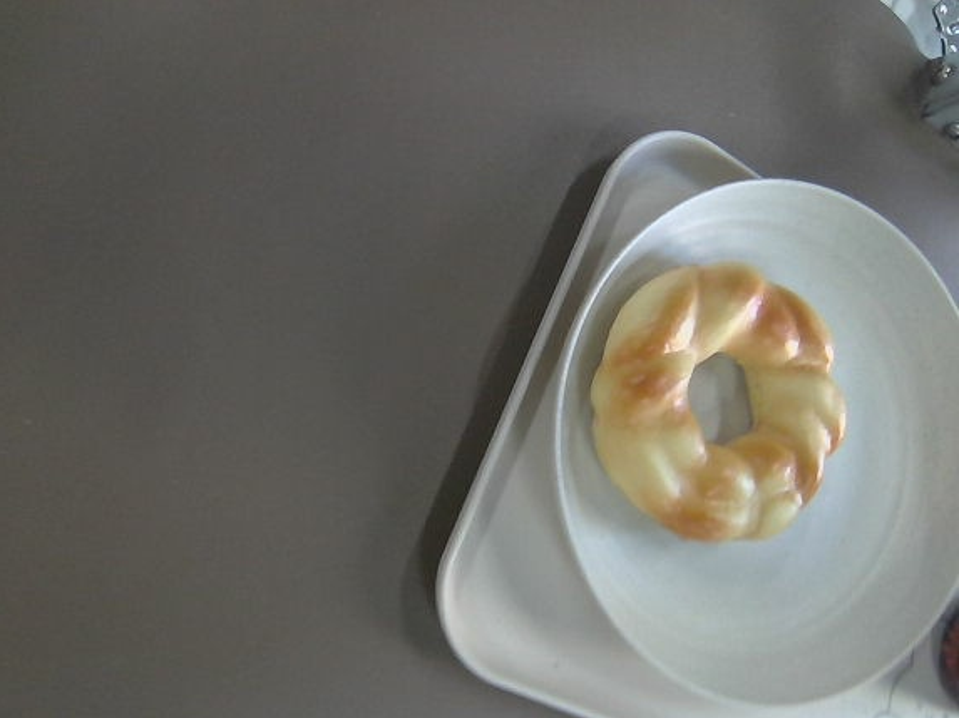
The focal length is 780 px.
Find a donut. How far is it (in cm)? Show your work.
Location: (745, 487)
Endpoints: (646, 513), (788, 290)
Apparent size = √((788 - 646)² + (513 - 290)²) = 264 px
Actual size ≈ 11.4 cm
Depth = focal length × actual size / apparent size = 780 × 11.4 / 264 = 33.7 cm
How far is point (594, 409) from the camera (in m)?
0.32
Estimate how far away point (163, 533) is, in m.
0.27
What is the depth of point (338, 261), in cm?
29.4
